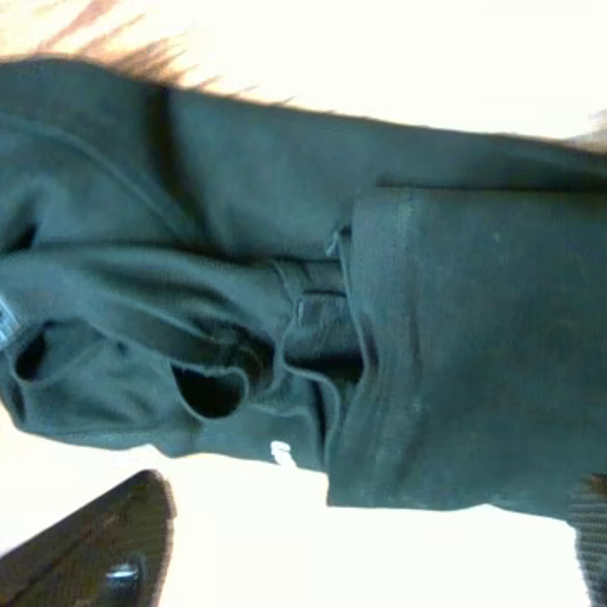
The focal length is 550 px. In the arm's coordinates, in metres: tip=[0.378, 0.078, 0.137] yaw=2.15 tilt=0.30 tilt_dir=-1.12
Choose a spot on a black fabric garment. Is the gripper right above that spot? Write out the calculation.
Black fabric garment: at (494, 314)
Where the gripper would land: (470, 276)
Error right in the image ≈ 0.010 m
Error up in the image ≈ -0.014 m
Image right, in the arm's axes = (cos(yaw), sin(yaw)) = (cos(2.15), sin(2.15)) = (-0.547, 0.837)
Image up, in the arm's axes = (-sin(yaw), cos(yaw)) = (-0.837, -0.547)
Move = error right * image right + error up * image up = 0.010 * (-0.547, 0.837) + (-0.014) * (-0.837, -0.547) = (0.006, 0.016) m
Goal = tip + move = (0.378, 0.078) + (0.006, 0.016) = (0.384, 0.094) m
Distance to move = sqrt(0.006^2 + 0.016^2) = 0.017 m
Lined up (within 0.02 m)? 0.017 < 0.02, so yes
